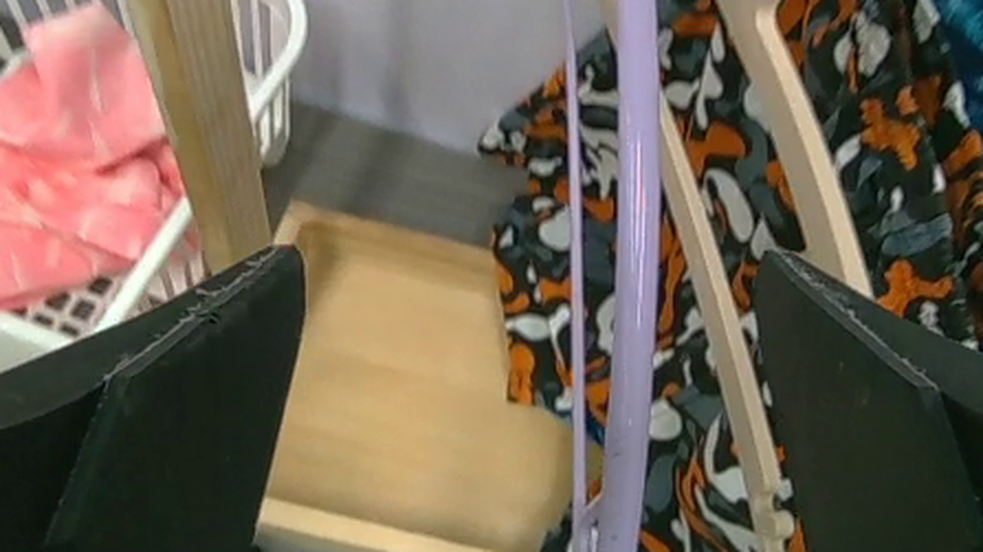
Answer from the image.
How much further along its pointing direction must the tool tip go to reach the level of the blotch-patterned garment at (x=858, y=20)? (in inches) Format: JSON Answer: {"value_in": 7.7}
What lateral offset separates the blotch-patterned garment at (x=858, y=20) from the gripper's fingertips? (in inches) Format: JSON Positive means right. Answer: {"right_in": 5.3}
